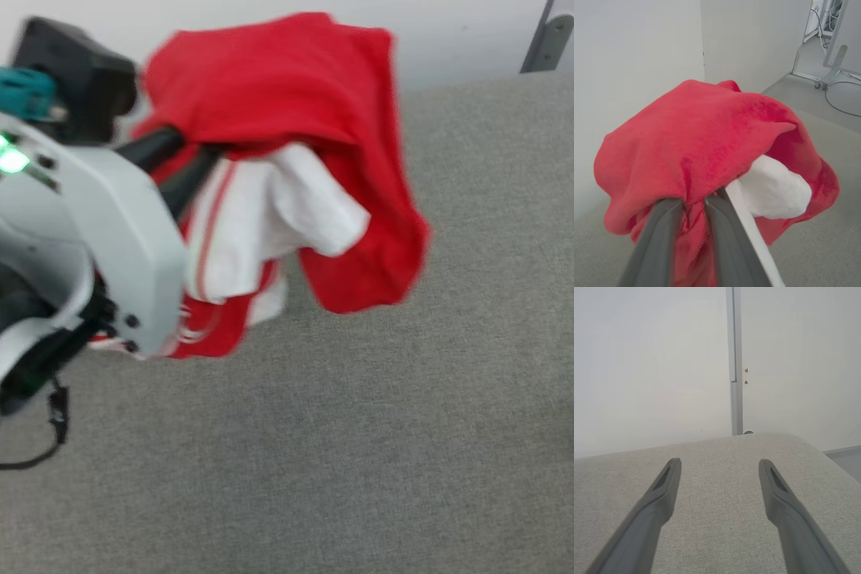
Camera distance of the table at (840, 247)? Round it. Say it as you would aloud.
thirty-five centimetres
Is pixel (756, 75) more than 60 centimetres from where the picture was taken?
yes
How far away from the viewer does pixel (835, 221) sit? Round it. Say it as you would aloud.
thirty-seven centimetres
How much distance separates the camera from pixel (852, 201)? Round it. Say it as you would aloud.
forty centimetres
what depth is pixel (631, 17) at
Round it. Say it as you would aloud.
thirty-nine centimetres
